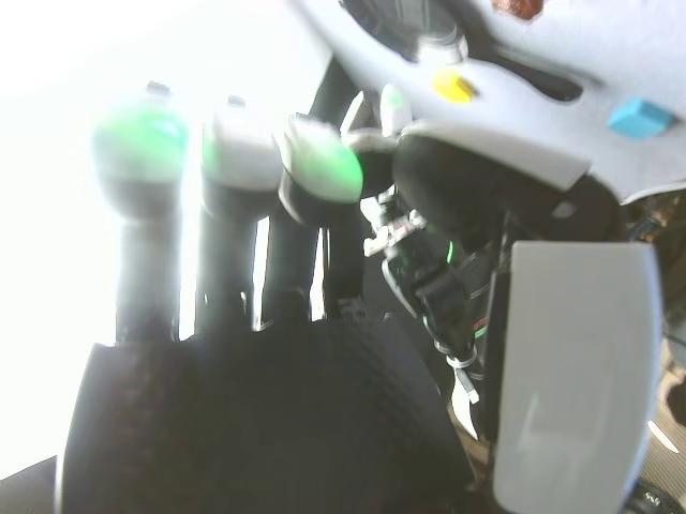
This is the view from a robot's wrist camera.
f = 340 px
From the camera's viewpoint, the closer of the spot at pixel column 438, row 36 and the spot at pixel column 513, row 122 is the spot at pixel column 438, row 36.
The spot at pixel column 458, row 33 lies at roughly 14.5 in from the camera.
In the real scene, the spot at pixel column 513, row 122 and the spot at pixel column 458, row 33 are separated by 7.9 in, point to point.
